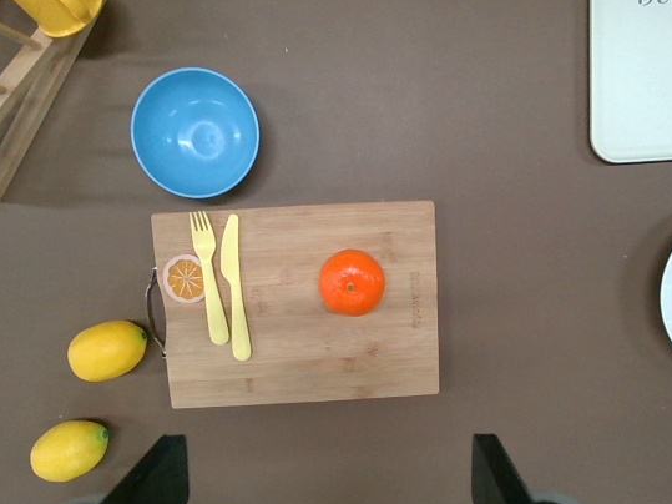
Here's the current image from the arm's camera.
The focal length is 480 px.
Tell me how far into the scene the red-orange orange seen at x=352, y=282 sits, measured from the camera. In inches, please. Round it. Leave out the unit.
20
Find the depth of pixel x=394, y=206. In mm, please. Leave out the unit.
562
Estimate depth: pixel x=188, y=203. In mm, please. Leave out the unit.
581
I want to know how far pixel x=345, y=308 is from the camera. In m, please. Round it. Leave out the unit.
0.52
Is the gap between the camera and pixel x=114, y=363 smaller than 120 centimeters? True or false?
True
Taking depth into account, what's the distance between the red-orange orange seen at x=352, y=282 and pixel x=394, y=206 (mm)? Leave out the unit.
110
